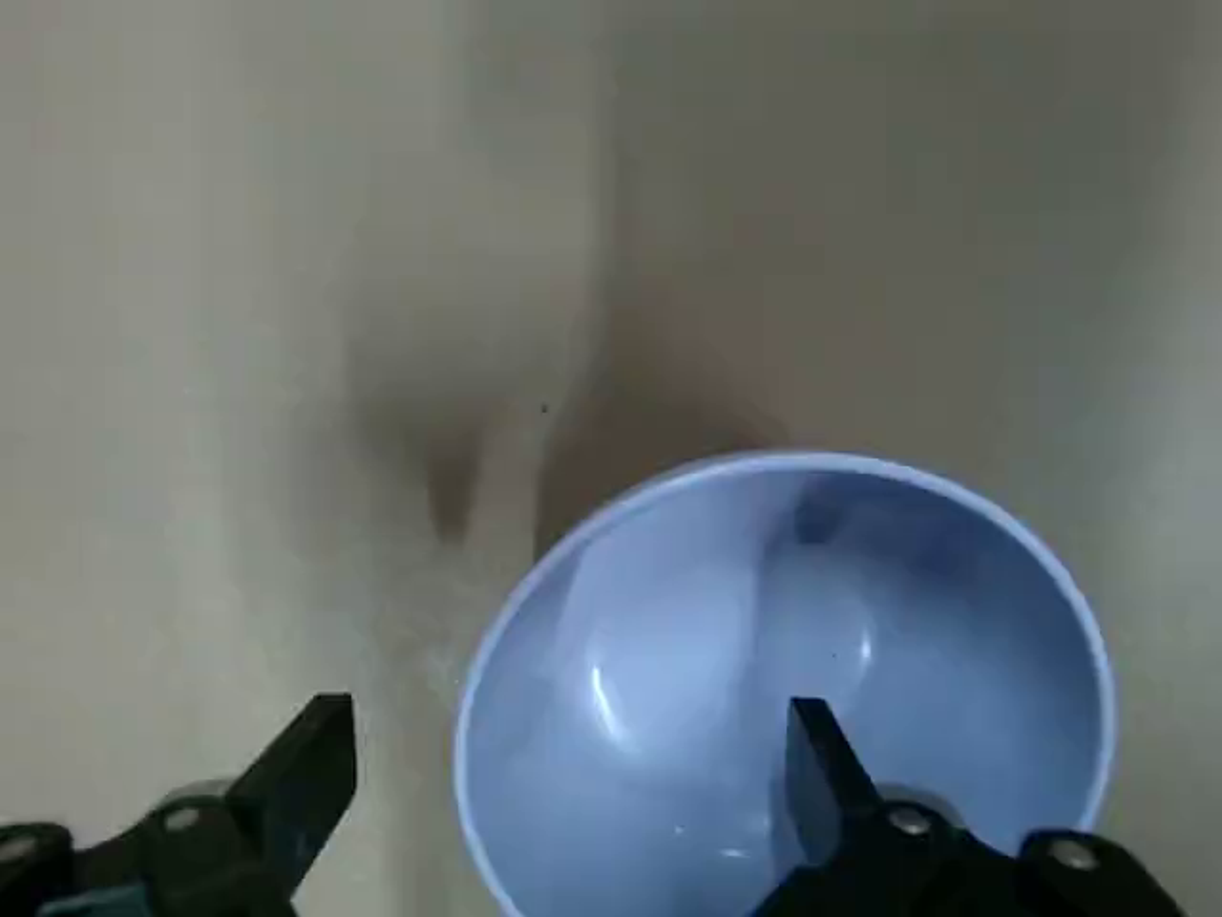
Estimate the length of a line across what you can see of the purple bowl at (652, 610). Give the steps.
Real size ≈ 13.1 cm
Edge pixels: (453, 751), (1087, 604)
Size in pixels = √((1087 - 453)² + (751 - 604)²) = 651 px
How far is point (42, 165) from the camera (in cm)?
16.7
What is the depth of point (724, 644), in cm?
19.4
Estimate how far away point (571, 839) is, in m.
0.176
